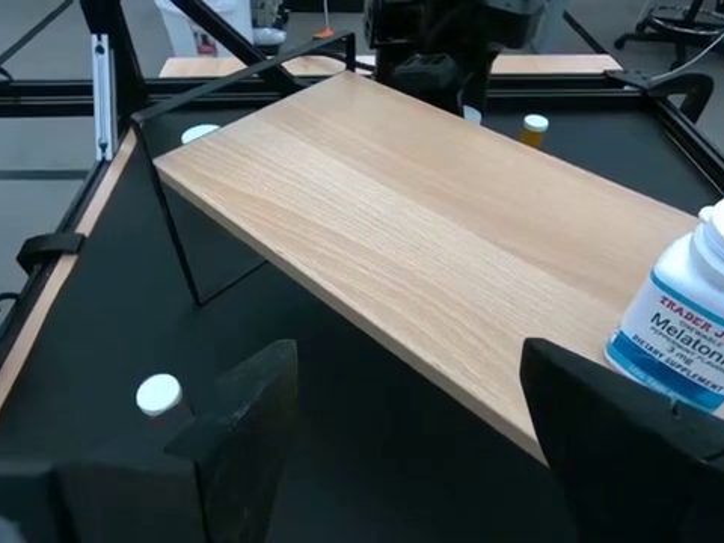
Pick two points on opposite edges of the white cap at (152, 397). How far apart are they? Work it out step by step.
Physical span ≈ 2.7 cm
Endpoints: (138, 406), (177, 382)
Apparent span = √((177 − 138)² + (406 − 382)²) = 46 px
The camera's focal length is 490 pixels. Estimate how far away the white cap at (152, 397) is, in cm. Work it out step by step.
Depth = focal length × physical span / apparent span = 490 × 2.7 / 46 = 28.8 cm
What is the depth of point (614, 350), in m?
0.217
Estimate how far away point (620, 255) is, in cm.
27.2
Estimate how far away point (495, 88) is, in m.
0.698
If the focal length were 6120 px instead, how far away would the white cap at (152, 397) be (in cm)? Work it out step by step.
Depth = focal length × physical span / apparent span = 6120 × 2.7 / 46 = 359.2 cm
